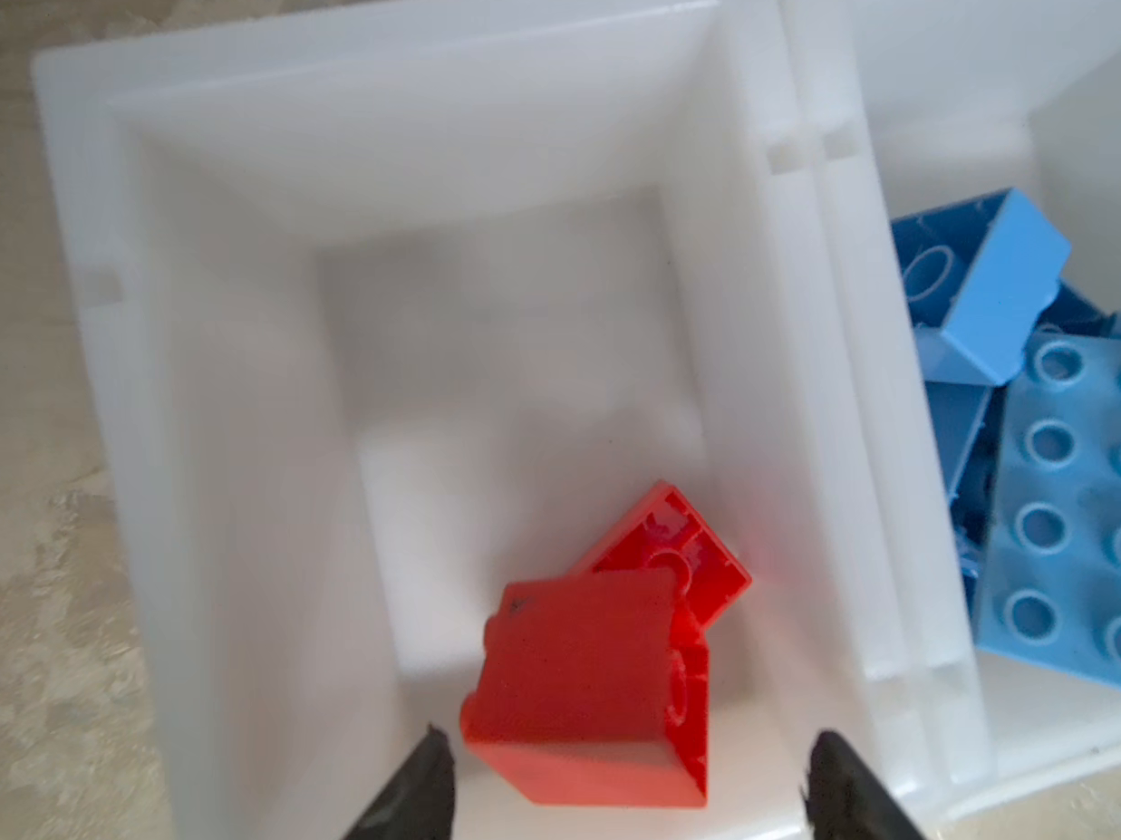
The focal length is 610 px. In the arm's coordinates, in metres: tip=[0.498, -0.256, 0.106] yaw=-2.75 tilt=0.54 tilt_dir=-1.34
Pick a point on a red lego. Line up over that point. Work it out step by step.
Red lego: at (590, 686)
Where the gripper would land: (614, 710)
Gap right in the picture ≈ -0.004 m
Gap up in the picture ≈ 0.002 m
Picture right, in the arm's axes = (cos(yaw), sin(yaw)) = (cos(-2.75), sin(-2.75)) = (-0.924, -0.382)
Picture up, in the arm's axes = (-sin(yaw), cos(yaw)) = (0.382, -0.924)
Move = gap right × picture right + gap up × picture up = -0.004 × (-0.924, -0.382) + 0.002 × (0.382, -0.924) = (0.004, 0.000) m
Goal = tip + move = (0.498, -0.256) + (0.004, 0.000) = (0.502, -0.256) m
Distance to move = √(0.004² + 0.000²) = 0.004 m
Lined up to begin with (within 0.02 m)? 0.004 < 0.02, so yes
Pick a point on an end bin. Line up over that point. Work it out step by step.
End bin: at (96, 197)
Where the gripper would land: (614, 710)
Gap right in the picture ≈ -0.082 m
Gap up in the picture ≈ 0.082 m
Picture right, in the arm's axes = (cos(yaw), sin(yaw)) = (cos(-2.75), sin(-2.75)) = (-0.924, -0.382)
Picture up, in the arm's axes = (-sin(yaw), cos(yaw)) = (0.382, -0.924)
Move = gap right × picture right + gap up × picture up = -0.082 × (-0.924, -0.382) + 0.082 × (0.382, -0.924) = (0.107, -0.044) m
Goal = tip + move = (0.498, -0.256) + (0.107, -0.044) = (0.605, -0.300) m
Distance to move = √(0.107² + (-0.044)²) = 0.116 m
Lined up to begin with (within 0.02 m)? 0.116 ≥ 0.02, so no
